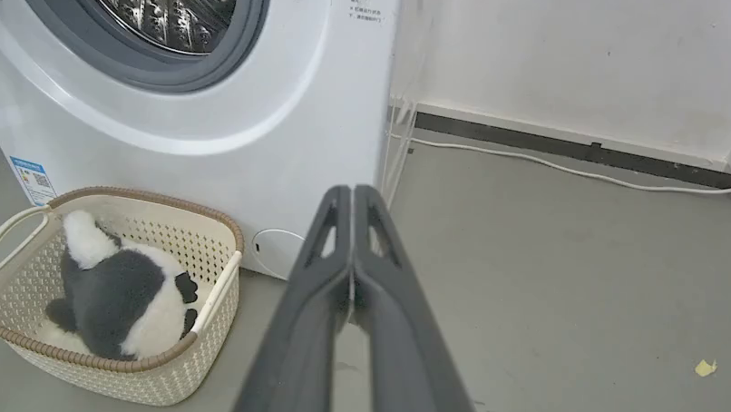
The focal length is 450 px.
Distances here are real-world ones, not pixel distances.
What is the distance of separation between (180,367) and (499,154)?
779mm

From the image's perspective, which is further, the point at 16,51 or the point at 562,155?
the point at 562,155

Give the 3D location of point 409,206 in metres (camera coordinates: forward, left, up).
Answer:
(0.869, -0.083, 0.000)

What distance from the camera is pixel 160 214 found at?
2.045 ft

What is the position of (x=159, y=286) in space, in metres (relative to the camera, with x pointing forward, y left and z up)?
(0.547, 0.258, -0.100)

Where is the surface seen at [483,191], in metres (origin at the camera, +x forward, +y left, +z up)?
(0.917, -0.238, 0.032)

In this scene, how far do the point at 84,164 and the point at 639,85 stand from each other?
99.1 cm

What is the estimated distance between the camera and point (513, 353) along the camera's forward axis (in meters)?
0.667

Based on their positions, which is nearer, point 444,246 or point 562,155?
point 444,246

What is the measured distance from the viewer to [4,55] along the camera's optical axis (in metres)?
0.526

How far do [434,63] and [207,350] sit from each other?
705 millimetres

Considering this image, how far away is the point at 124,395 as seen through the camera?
1.694ft

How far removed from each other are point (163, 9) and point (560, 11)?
27.09 inches

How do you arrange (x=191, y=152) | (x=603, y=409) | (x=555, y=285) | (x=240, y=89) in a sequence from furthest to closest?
(x=555, y=285) → (x=603, y=409) → (x=191, y=152) → (x=240, y=89)

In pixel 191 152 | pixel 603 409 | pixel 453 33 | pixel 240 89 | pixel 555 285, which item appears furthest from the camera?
pixel 453 33

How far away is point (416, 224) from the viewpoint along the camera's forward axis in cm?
83.8

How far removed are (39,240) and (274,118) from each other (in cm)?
38.2

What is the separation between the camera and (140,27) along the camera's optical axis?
54.3cm

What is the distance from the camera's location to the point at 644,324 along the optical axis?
71.9 cm

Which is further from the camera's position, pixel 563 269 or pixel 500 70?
pixel 500 70

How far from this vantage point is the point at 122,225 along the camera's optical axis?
641mm

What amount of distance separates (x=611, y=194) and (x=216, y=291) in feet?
2.673

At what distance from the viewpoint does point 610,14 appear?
79.9 centimetres
